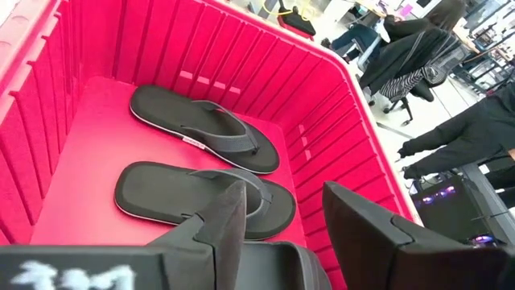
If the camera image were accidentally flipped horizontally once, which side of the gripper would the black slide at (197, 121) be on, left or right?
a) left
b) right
b
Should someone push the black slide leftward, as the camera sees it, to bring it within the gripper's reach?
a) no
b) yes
a
